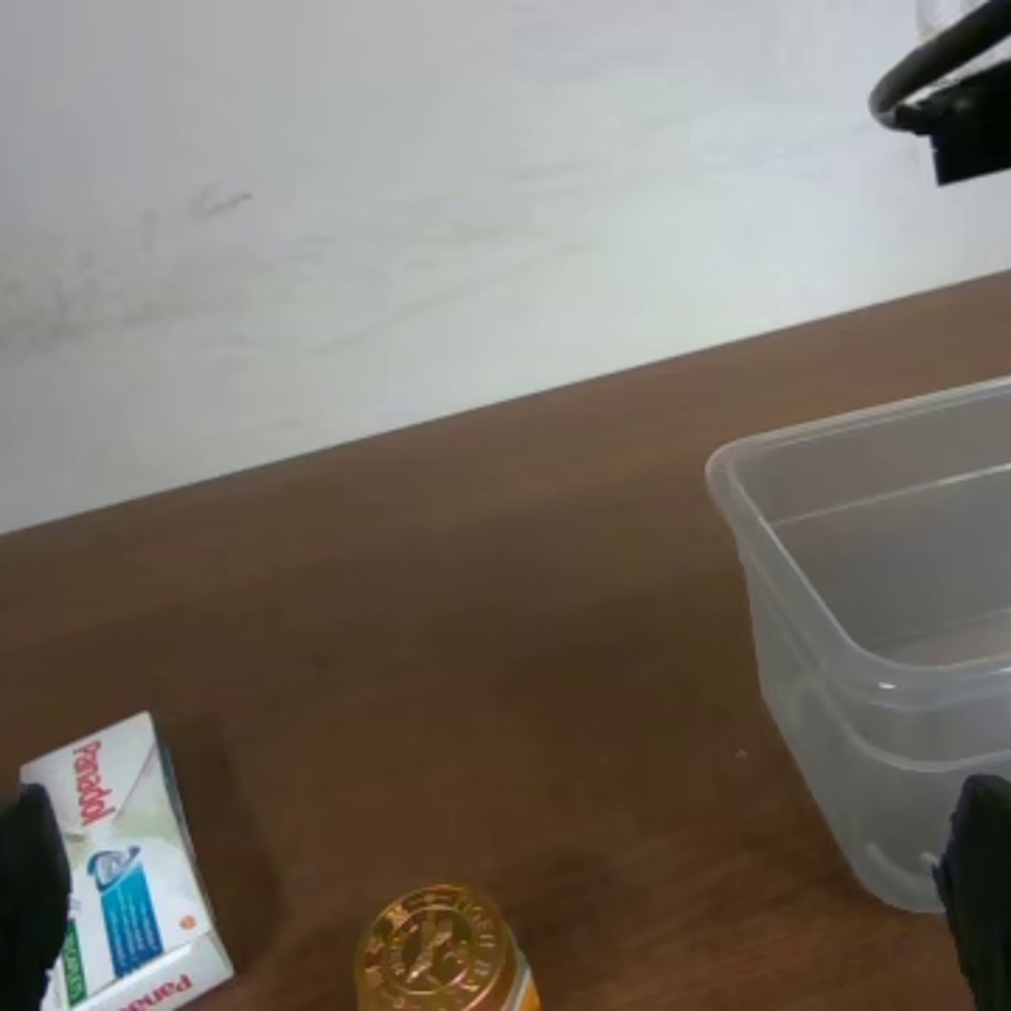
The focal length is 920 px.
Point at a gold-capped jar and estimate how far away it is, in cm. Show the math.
Pixel: (439, 959)
Opposite edges: (358, 947), (515, 947)
Size in the image = 515 - 358 = 157 px
Real size: about 4.0 cm
Distance from the camera = focal length * real size / size in the image = 920 * 4.0 / 157 = 23.4 cm
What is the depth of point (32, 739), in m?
0.411
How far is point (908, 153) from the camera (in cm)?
61.0
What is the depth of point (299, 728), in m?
0.382
